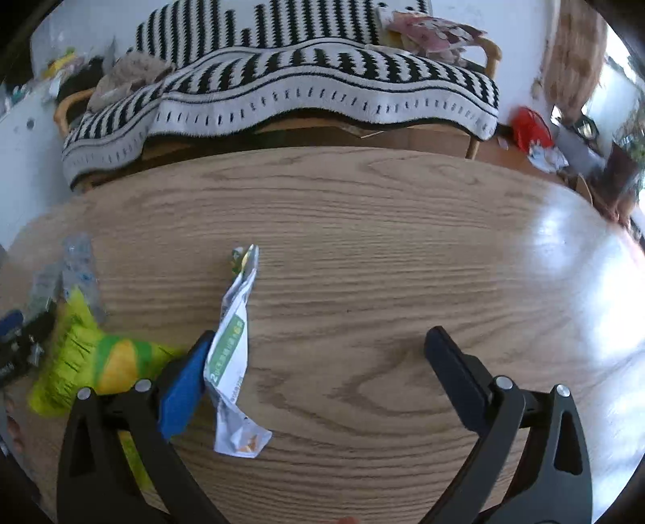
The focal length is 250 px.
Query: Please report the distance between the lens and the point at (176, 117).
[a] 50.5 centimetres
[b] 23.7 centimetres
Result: a
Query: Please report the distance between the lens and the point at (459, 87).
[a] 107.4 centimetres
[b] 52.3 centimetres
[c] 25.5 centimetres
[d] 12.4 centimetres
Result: b
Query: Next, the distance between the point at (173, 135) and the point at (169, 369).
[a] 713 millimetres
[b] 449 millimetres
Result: a
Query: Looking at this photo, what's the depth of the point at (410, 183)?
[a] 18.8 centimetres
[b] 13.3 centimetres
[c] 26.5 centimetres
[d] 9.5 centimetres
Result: a
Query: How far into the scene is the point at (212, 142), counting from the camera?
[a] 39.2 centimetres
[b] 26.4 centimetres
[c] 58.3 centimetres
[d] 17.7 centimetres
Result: c
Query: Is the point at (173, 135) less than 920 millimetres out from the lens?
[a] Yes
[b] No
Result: a
